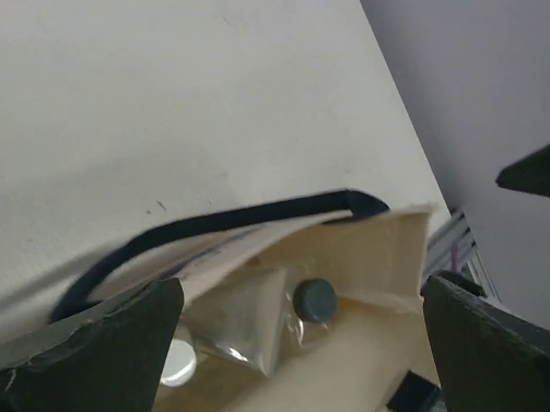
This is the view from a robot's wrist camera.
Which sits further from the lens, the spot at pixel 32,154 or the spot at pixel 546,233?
The spot at pixel 546,233.
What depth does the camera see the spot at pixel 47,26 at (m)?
Approximately 0.436 meters.
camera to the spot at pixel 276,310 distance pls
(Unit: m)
Approximately 0.310 meters.
